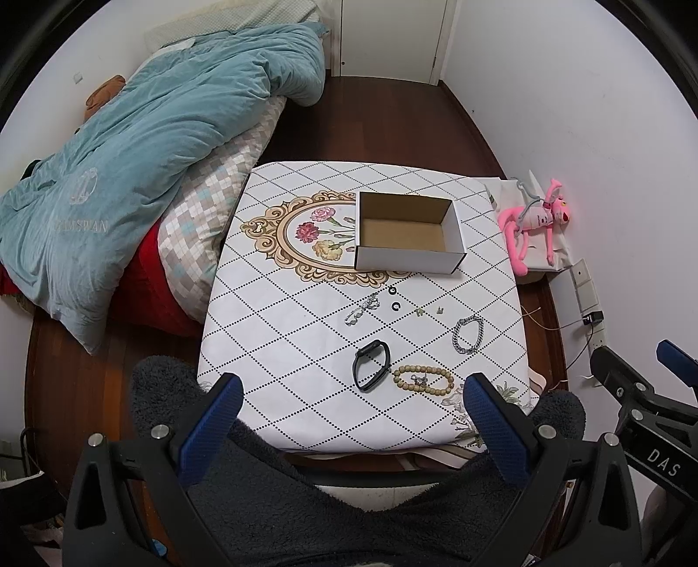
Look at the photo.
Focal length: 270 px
<question>For this image, determine the depth of the spot at pixel [322, 136]. No need to be exact.</question>
<answer>about 1305 mm</answer>
<question>does the spot at pixel [285, 113] sit further than 800 mm away from the lens
Return a boolean.</question>
<answer>true</answer>
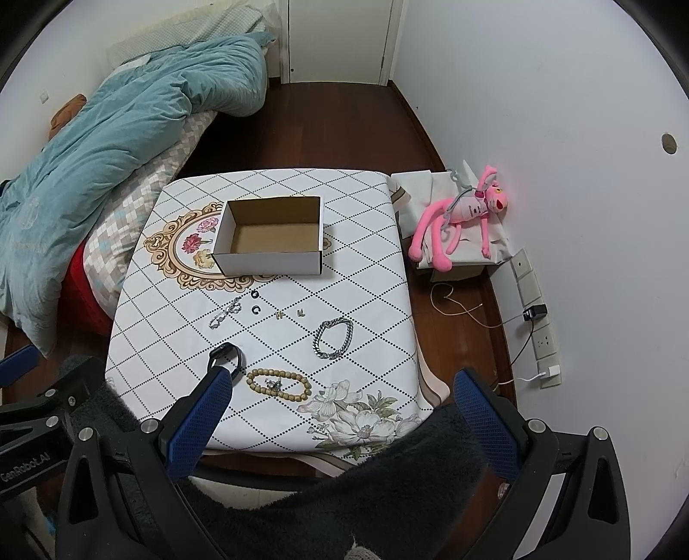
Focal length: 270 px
<question>For this image, determine the depth of the spot at pixel [274, 234]. No need to be exact.</question>
<answer>about 486 mm</answer>
<question>does the spot at pixel [298, 103] sit further than 4000 mm away from the lens
Return a boolean.</question>
<answer>false</answer>
